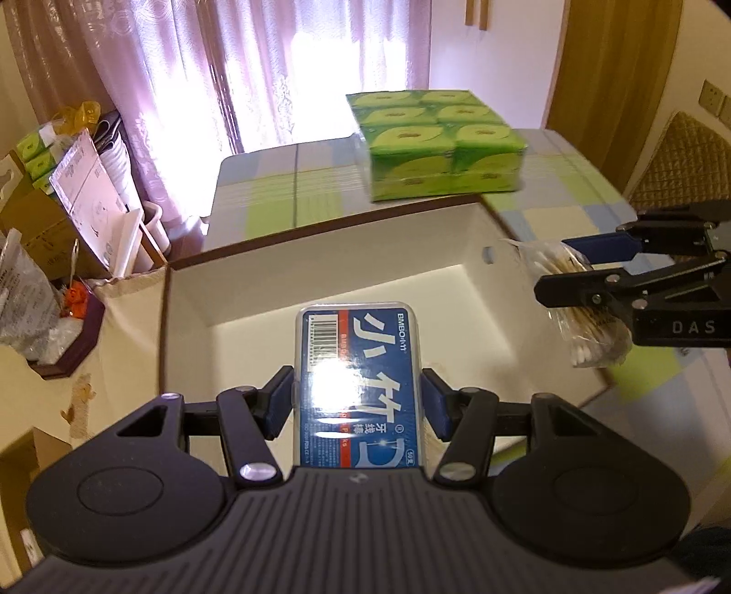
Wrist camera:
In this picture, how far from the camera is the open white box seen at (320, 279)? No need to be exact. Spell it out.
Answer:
Thirty-eight centimetres
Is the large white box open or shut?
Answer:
Open
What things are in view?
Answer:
An open white box, a blue case with white lettering, green packs, a clear plastic bag, a checked tablecloth, curtains, a second gripper and some clutter on the left.
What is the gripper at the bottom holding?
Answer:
It is holding a blue case with white lettering and a barcode between its two fingers.
